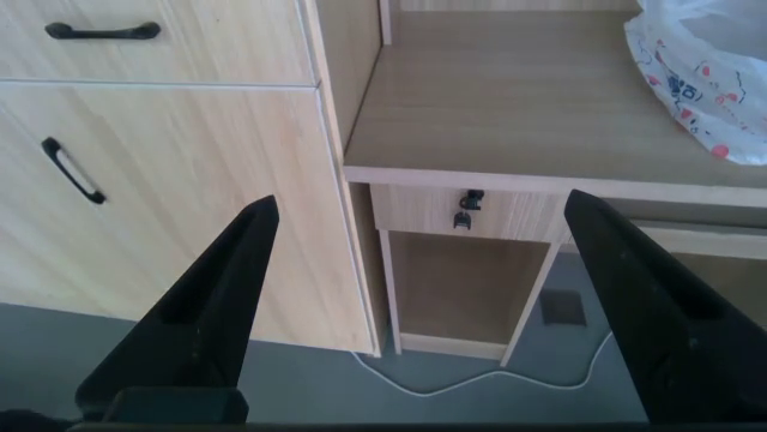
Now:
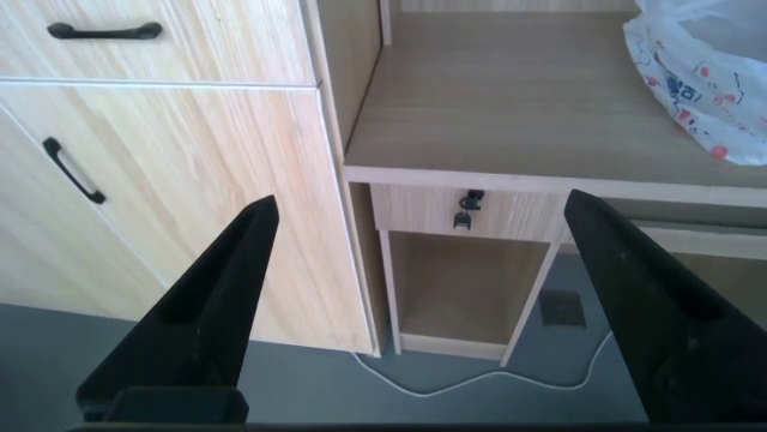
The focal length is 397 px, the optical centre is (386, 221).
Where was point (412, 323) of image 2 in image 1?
[413, 323]
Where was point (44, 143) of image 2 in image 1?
[43, 143]
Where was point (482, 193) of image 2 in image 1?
[482, 193]
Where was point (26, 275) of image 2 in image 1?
[26, 275]
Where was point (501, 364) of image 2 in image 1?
[501, 363]
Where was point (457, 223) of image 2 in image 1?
[457, 223]
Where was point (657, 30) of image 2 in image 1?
[658, 29]
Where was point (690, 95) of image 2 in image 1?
[692, 94]
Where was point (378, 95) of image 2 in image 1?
[377, 95]
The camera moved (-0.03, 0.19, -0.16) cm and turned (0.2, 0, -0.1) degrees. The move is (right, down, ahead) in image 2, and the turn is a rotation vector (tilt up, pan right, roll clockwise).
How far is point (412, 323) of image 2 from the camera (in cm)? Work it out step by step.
Match in image 1: (413, 323)
Lens distortion: small
With the camera's turn undone = (413, 323) rotated by (-0.2, 0, 0.1) degrees = (413, 325)
Parallax in y = 325 - 323 = 2 px, too small to triangulate
Depth by eye ~ 92.8 cm
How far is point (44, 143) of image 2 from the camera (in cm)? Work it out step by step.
Match in image 1: (43, 143)
Lens distortion: small
With the camera's turn undone = (43, 143) rotated by (-0.2, 0, 0.1) degrees = (43, 144)
Parallax in x = 43 - 44 = -1 px, too small to triangulate
Depth by eye ~ 50.6 cm
